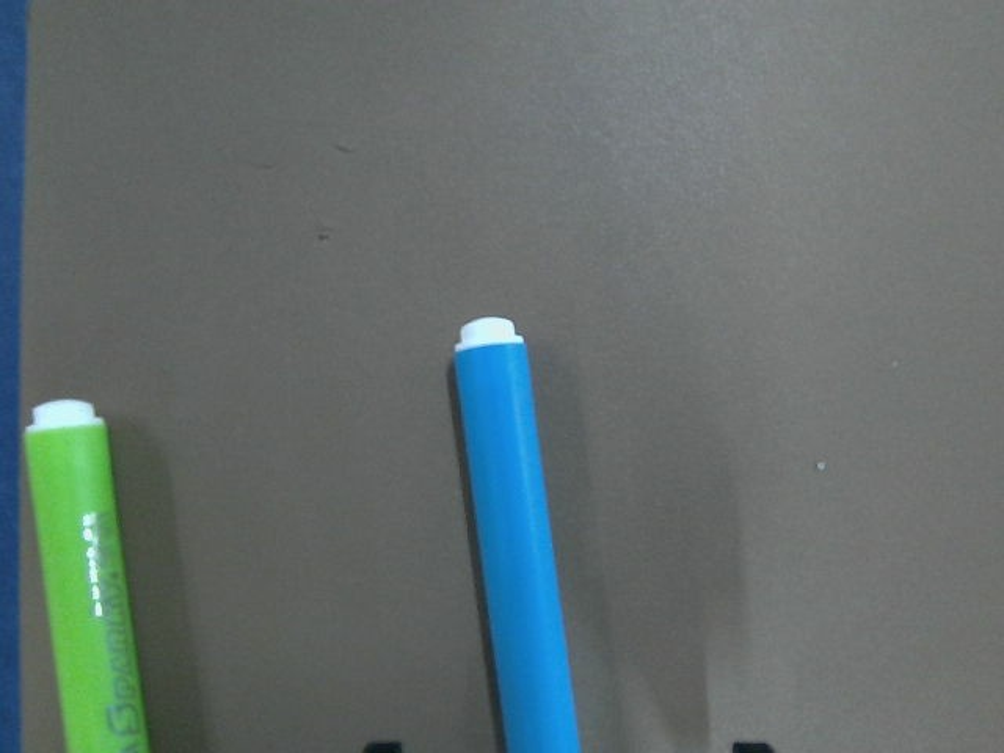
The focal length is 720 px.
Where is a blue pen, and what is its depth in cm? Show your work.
Location: (493, 364)
Edge pixels: (478, 542), (550, 532)
Apparent size = sqrt((550 - 478)^2 + (542 - 532)^2) = 73 px
Real size ≈ 1.5 cm
Depth = focal length * real size / apparent size = 720 * 1.5 / 73 = 14.8 cm
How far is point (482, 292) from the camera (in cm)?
16.5
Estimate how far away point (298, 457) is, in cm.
16.2
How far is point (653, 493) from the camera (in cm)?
16.2
